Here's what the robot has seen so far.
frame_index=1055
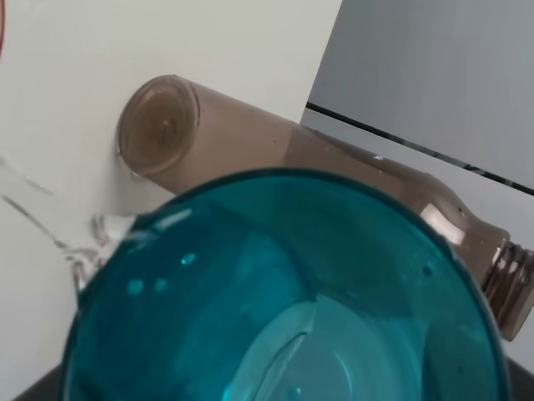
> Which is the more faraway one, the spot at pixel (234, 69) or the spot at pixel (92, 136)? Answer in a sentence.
The more distant is the spot at pixel (234, 69).
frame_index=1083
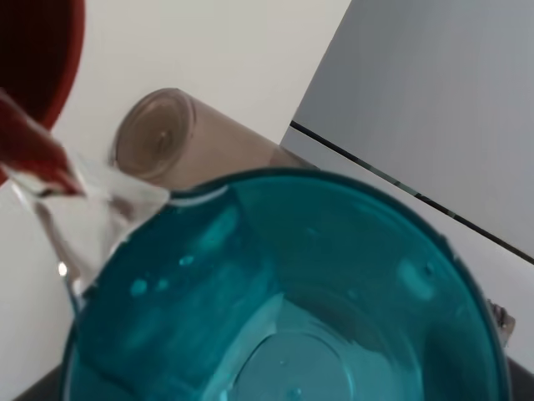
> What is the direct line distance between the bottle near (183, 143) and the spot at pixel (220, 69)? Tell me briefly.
About 5.8 centimetres.
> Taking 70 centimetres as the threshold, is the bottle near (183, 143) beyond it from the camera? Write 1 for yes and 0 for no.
0
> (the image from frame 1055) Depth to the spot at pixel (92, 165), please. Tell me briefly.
27.4 centimetres or so.
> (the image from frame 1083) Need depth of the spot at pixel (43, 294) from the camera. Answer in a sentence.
It's about 31.7 centimetres away.
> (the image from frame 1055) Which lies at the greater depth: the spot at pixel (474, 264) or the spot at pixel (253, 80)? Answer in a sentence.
The spot at pixel (253, 80) is further away.
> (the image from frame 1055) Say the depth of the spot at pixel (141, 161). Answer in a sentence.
It's roughly 29.3 centimetres from the lens.
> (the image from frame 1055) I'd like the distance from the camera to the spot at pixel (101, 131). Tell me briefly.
26.8 centimetres.
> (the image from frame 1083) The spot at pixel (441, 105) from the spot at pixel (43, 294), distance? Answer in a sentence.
They're about 41.4 centimetres apart.
